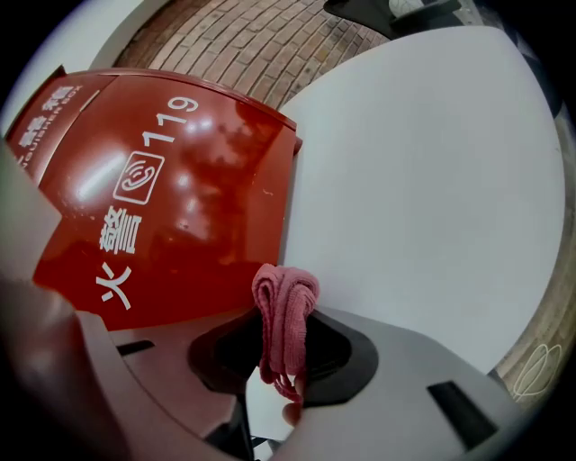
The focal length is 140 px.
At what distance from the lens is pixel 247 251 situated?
0.404ft

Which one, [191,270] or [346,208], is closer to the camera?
[191,270]

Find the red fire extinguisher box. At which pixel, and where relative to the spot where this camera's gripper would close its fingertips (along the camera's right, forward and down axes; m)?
[172, 208], offset (-0.086, -0.015, -0.076)

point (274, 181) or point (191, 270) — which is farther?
point (274, 181)

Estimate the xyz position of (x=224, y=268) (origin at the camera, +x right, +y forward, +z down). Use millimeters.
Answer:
(-53, 110, 28)

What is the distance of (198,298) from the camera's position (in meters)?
0.10

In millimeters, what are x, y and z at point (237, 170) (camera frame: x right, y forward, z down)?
(-49, 125, -66)

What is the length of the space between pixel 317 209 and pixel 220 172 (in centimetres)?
11.0

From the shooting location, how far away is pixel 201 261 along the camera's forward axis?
10.1 cm

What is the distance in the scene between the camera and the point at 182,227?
9.5 centimetres

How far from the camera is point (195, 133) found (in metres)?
0.10

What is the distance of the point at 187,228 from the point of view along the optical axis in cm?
9.7

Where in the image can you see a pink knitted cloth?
(285, 311)

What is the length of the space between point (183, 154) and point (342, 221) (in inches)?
6.46

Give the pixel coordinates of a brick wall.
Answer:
[271,46]

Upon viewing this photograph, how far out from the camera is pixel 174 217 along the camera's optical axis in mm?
92

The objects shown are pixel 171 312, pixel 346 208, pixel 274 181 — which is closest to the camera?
pixel 171 312

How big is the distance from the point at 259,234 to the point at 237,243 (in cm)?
2.4

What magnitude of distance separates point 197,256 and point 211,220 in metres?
0.03

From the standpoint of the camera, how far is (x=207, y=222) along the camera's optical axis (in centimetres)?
10.6
